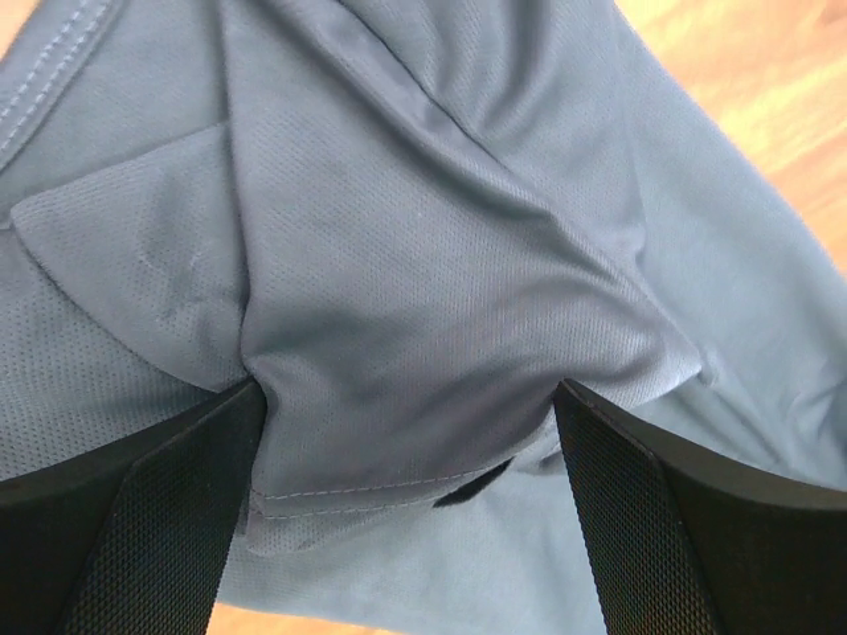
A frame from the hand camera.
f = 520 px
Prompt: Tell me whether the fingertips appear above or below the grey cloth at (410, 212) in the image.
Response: below

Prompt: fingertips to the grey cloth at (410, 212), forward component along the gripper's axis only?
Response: about 0.038 meters

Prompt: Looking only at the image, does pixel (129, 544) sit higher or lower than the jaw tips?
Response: lower

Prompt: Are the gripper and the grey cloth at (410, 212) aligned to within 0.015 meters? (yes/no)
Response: no

